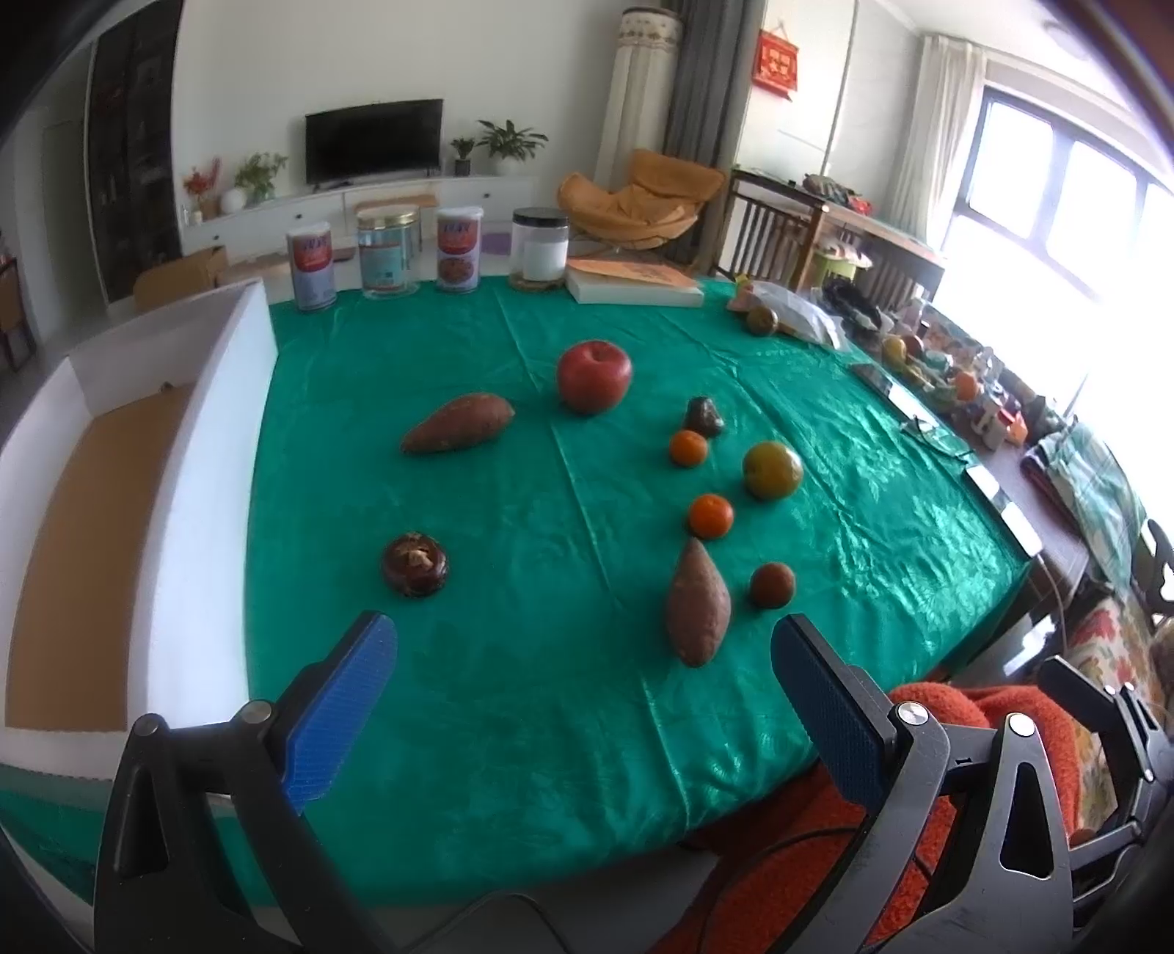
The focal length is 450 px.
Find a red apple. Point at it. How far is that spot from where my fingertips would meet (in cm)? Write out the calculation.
Where the fingertips would meet: pixel (580, 603), depth: about 13.1 cm
Red apple: pixel (593, 376), depth: about 37.6 cm
Forward = object depth - fingertip depth = 37.6 - 13.1 = 24.5 cm
Right of the fingertips: about 1.0 cm
Down from the fingertips: about -12.7 cm
Straight-line distance = sqrt(forward^2 + right^2 + down^2) = sqrt(24.5^2 + 1.0^2 + (-12.7)^2) = 27.6 cm
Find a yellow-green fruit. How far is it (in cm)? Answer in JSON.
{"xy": [773, 470], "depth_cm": 33.9}
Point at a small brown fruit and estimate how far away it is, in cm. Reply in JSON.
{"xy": [771, 585], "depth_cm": 27.0}
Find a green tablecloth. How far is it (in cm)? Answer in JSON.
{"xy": [514, 661], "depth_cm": 23.9}
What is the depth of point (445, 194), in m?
2.24
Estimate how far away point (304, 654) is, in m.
0.22
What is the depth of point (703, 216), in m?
2.26
